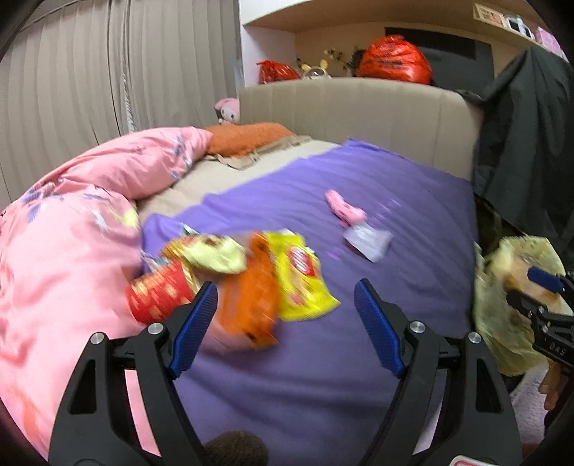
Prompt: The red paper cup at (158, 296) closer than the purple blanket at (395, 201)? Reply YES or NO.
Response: YES

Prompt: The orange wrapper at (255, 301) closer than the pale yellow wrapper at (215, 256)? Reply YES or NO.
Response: YES

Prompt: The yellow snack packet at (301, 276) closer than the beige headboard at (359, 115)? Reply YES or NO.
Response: YES

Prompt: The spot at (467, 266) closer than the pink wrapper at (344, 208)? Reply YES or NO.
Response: YES

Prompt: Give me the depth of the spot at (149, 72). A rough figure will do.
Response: The z-distance from the camera to the spot at (149, 72) is 128 centimeters.

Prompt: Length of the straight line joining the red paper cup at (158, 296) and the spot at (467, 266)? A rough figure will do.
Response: Straight-line distance, the red paper cup at (158, 296) to the spot at (467, 266): 47 centimeters.

